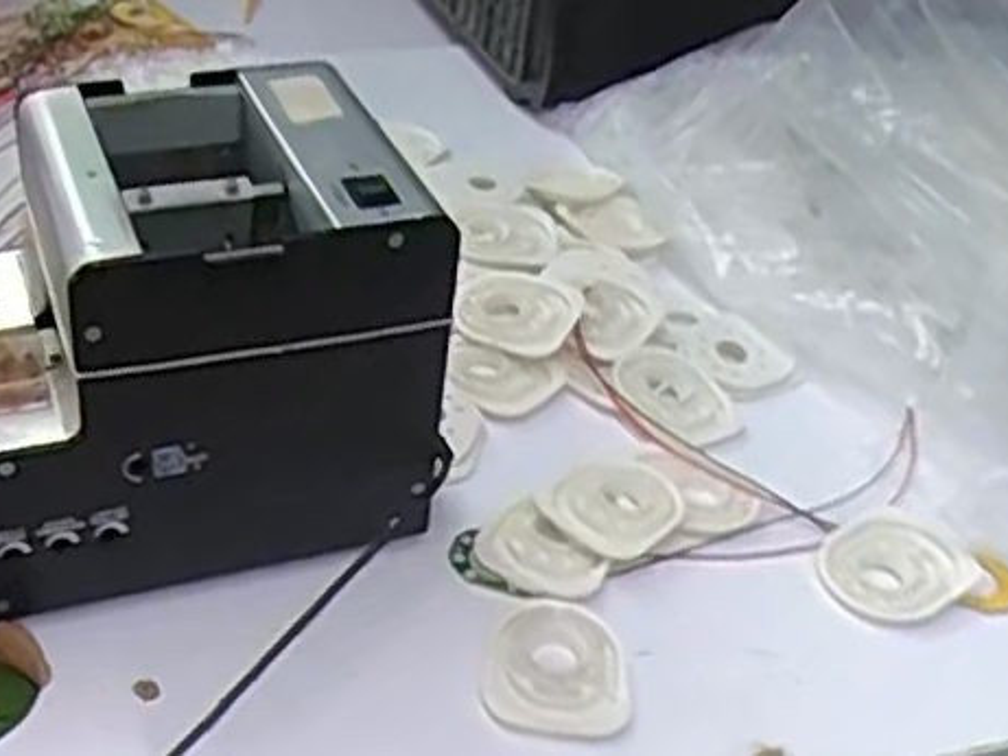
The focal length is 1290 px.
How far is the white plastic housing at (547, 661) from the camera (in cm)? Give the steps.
Edges: (481, 668), (626, 668)
Real size: about 5.1 cm
Apparent size = 626 - 481 = 145 px
Distance = focal length * real size / apparent size = 1290 * 5.1 / 145 = 45.4 cm
